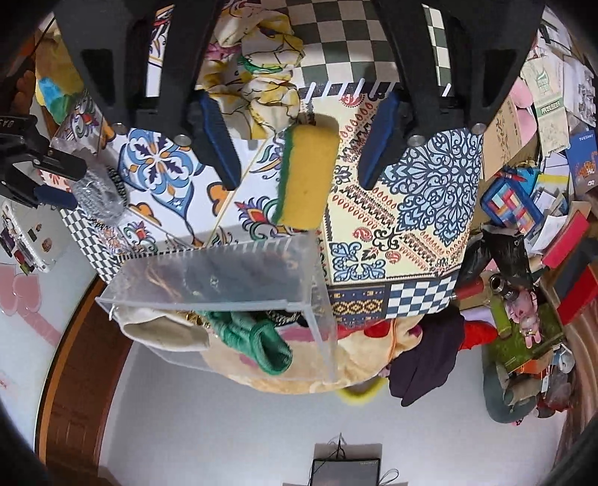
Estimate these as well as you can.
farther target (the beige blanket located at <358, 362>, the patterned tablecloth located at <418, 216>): The beige blanket.
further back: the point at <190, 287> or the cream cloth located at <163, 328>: The cream cloth located at <163, 328>.
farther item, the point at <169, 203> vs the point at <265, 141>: The point at <169, 203>.
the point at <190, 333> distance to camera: 23.9 centimeters.
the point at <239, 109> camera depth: 11.5 centimeters.
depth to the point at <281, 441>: 107.1 centimeters.
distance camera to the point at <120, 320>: 18.1 centimeters.
